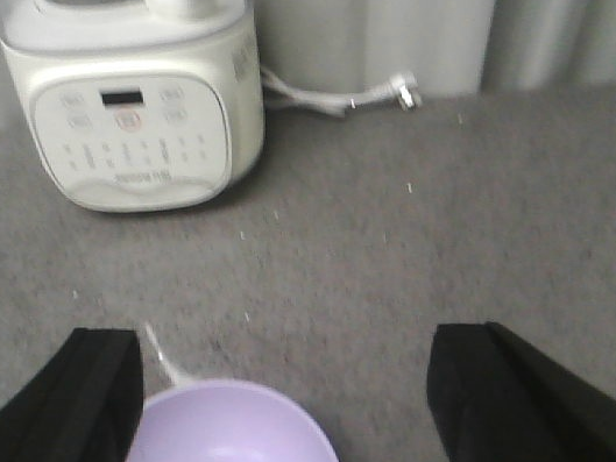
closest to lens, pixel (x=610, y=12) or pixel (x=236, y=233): Pixel (x=236, y=233)
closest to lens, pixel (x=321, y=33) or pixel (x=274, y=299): Pixel (x=274, y=299)
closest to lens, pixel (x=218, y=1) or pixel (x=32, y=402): Pixel (x=32, y=402)
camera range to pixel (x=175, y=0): 42.3cm
